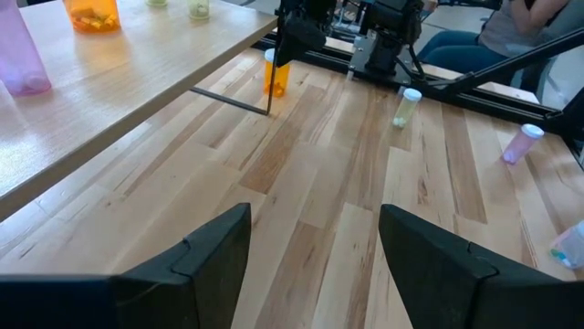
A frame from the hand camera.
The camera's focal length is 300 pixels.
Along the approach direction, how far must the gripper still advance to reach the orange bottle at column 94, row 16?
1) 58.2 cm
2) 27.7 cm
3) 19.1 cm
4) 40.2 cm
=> 3)
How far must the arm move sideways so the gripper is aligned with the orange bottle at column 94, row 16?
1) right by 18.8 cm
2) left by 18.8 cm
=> 2)
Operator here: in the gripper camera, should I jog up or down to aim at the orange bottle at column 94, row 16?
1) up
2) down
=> 1)
